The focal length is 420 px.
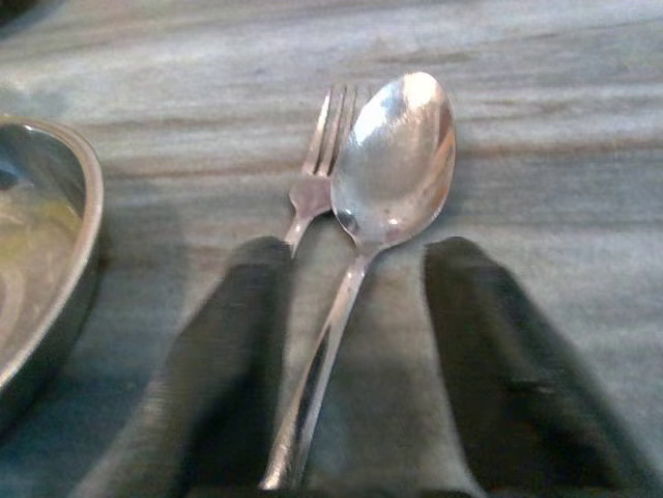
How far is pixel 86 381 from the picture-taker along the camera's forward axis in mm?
111

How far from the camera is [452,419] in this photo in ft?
0.298

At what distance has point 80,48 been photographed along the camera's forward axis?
0.237 meters

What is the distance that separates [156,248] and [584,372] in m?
0.122

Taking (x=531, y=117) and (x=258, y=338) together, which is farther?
(x=531, y=117)

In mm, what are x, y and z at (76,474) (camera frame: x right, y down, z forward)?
(-61, 55, 98)

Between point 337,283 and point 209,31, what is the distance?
0.182 metres

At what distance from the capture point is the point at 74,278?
0.312 ft

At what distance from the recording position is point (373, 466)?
0.089 m

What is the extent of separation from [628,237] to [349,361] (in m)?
0.085

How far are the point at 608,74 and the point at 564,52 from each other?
0.022 meters

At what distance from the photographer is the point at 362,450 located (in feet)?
0.302

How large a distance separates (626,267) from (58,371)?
15.6 cm

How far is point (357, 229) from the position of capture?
0.421 feet

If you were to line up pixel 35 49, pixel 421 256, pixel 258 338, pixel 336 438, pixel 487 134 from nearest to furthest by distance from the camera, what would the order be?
1. pixel 258 338
2. pixel 336 438
3. pixel 421 256
4. pixel 487 134
5. pixel 35 49

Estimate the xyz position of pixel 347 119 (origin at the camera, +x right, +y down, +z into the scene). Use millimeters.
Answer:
(6, -48, 164)

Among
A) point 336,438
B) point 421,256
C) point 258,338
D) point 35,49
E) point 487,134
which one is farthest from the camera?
point 35,49

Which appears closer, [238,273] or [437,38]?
[238,273]

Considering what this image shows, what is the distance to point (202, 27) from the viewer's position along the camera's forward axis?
23.3 centimetres

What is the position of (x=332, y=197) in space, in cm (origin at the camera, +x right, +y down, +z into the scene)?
(0.0, -1.4, 13.6)

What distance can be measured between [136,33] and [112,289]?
17.9 centimetres

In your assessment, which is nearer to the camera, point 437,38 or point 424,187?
point 424,187

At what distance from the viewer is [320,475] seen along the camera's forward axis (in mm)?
91
